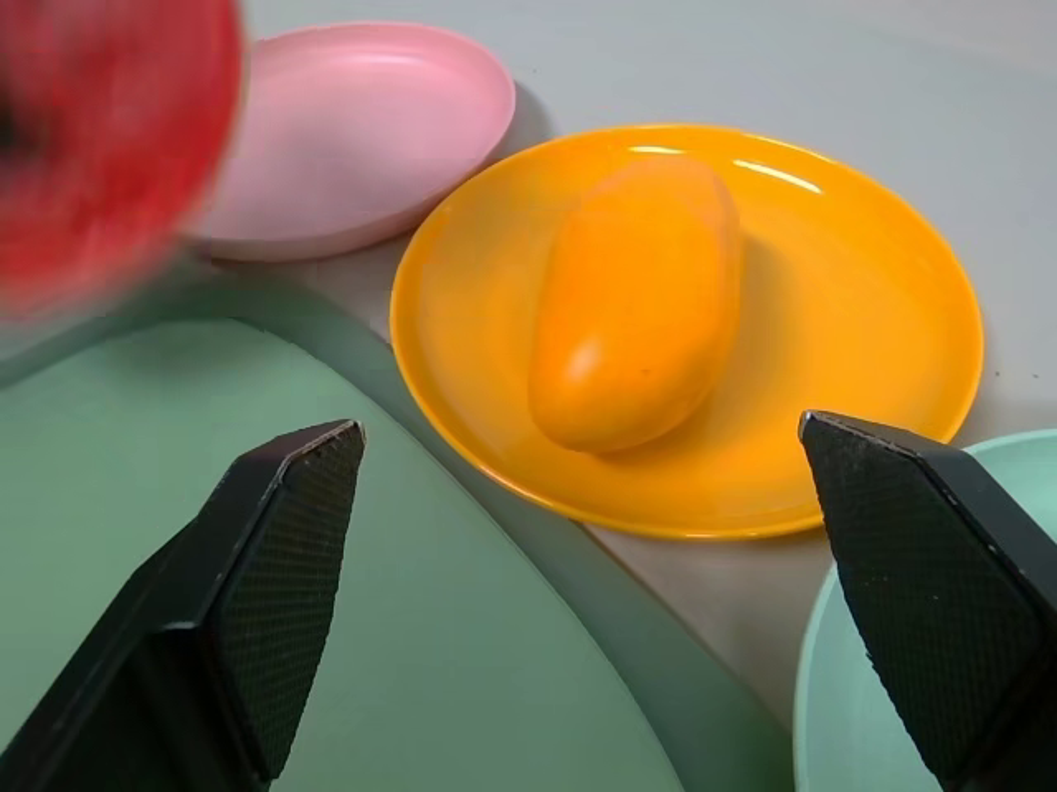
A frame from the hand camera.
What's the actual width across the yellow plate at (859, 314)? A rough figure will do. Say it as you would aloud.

Nineteen centimetres

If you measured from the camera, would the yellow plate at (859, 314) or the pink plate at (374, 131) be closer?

The yellow plate

